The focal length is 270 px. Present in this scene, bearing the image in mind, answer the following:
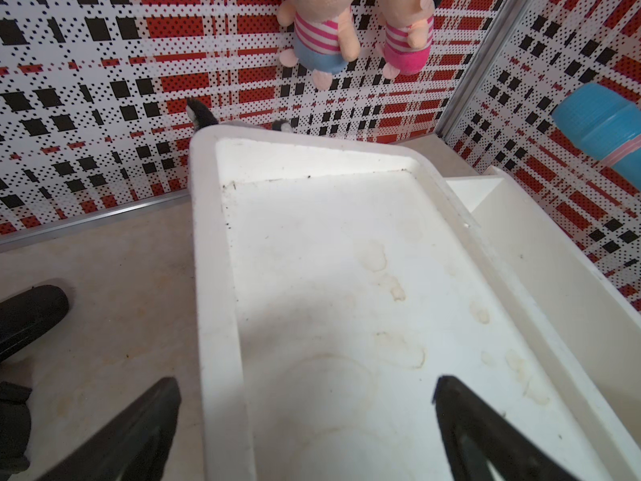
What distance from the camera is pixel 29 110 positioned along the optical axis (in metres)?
0.306

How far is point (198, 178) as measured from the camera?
13.8 cm

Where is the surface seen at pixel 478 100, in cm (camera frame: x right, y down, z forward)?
(39.0, -32.5, 69.1)

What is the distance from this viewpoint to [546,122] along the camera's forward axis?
60.1 cm

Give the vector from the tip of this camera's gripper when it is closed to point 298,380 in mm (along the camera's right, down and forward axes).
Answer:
(-4, 9, 25)

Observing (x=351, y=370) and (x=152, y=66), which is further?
(x=152, y=66)

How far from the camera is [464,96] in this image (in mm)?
710

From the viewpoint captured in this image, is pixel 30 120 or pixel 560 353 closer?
pixel 560 353

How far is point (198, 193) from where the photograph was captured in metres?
0.133

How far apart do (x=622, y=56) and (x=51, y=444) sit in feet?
3.156

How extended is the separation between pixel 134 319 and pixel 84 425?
0.112 m

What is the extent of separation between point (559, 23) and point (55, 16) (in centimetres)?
80.0

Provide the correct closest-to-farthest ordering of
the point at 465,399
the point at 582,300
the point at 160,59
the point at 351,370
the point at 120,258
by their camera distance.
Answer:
the point at 465,399 → the point at 351,370 → the point at 582,300 → the point at 160,59 → the point at 120,258

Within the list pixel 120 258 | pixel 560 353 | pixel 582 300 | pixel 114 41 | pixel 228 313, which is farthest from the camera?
pixel 120 258

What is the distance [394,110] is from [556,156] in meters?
0.352

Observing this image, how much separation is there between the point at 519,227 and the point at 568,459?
0.730ft

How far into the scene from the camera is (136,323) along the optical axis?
341 millimetres

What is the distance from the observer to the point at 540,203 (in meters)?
0.656

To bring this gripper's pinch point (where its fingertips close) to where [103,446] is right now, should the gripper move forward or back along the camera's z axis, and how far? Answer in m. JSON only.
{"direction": "back", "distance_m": 0.035}

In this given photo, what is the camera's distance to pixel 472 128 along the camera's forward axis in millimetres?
724

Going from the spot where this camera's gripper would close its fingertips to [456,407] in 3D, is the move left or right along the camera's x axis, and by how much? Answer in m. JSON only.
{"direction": "right", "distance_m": 0.047}

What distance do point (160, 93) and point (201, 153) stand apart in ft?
1.044

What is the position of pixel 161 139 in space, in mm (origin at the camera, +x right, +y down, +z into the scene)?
(-263, -156, 425)

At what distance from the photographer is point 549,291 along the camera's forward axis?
283 millimetres

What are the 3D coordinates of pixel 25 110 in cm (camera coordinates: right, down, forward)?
(-35.9, -14.8, 30.3)

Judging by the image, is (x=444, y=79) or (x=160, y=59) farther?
(x=444, y=79)

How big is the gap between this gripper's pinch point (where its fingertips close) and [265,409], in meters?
0.027
